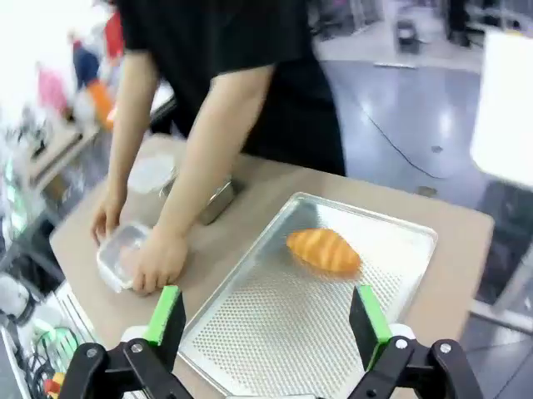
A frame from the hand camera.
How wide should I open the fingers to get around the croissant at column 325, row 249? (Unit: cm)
Approximately 6.6 cm
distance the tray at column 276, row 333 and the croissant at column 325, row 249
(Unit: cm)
Approximately 15.6 cm
